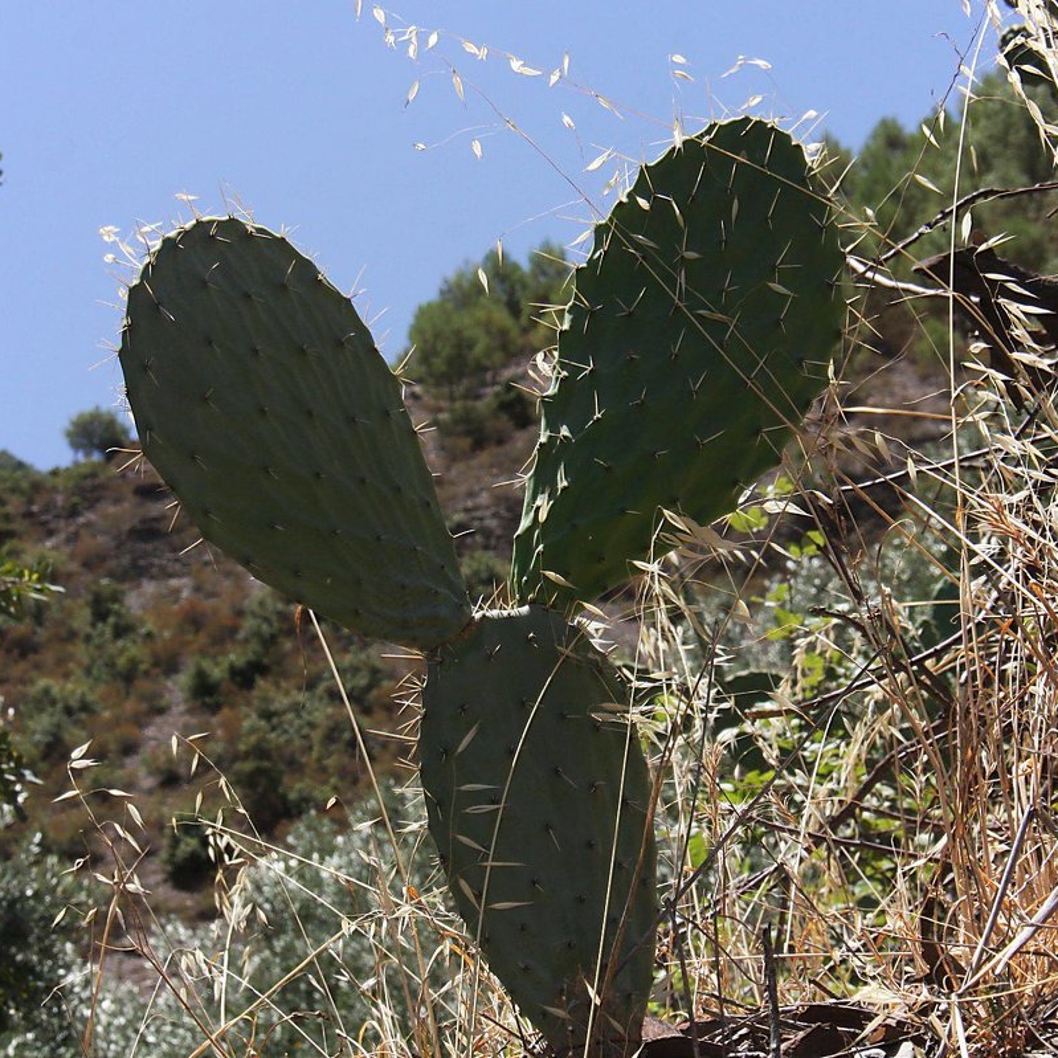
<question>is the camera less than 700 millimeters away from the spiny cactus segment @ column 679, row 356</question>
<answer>no</answer>
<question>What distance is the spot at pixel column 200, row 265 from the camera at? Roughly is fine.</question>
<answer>approx. 115 centimeters</answer>
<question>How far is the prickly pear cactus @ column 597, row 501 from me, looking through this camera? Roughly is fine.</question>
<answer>approx. 115 centimeters</answer>
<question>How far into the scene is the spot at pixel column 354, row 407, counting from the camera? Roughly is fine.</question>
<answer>approx. 115 centimeters</answer>
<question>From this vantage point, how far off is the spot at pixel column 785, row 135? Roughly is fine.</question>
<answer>approx. 116 centimeters</answer>
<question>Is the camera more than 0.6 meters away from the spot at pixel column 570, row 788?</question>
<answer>yes</answer>
